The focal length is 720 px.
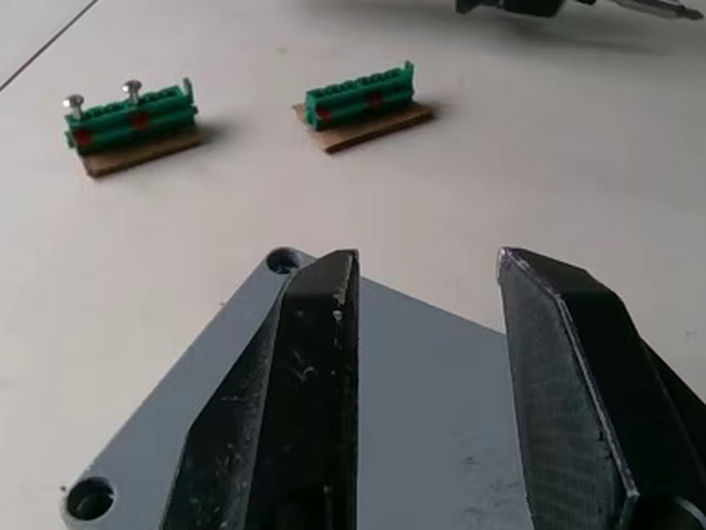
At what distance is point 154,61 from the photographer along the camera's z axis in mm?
316

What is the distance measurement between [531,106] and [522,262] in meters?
0.22

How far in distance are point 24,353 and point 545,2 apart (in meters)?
0.25

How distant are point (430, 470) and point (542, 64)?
0.24 meters

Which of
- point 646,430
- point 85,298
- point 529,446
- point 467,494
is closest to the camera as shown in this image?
point 646,430

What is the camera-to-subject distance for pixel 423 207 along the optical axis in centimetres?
25.8

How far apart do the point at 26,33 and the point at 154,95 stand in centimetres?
10.5

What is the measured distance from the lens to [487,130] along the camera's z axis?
28.9 centimetres

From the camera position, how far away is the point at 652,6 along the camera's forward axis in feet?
1.09

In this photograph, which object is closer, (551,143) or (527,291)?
(527,291)

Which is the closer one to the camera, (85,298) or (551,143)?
(85,298)

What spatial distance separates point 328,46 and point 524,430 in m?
0.27

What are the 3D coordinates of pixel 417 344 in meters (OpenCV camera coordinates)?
(0.013, 0.016, 0.147)

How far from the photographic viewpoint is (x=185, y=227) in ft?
0.81

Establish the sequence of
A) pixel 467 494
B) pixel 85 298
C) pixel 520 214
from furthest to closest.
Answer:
pixel 520 214 > pixel 85 298 > pixel 467 494

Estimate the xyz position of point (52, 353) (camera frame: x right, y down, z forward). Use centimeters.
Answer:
(-8.7, 2.5, 21.1)

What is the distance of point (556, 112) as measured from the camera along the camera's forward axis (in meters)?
0.30

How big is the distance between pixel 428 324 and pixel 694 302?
124mm

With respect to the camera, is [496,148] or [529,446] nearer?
[529,446]

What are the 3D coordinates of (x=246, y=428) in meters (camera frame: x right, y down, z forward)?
(-0.010, 0.015, 0.066)

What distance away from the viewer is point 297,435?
0.06 metres

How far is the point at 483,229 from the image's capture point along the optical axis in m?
0.25

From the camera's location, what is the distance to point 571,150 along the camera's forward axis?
281 mm
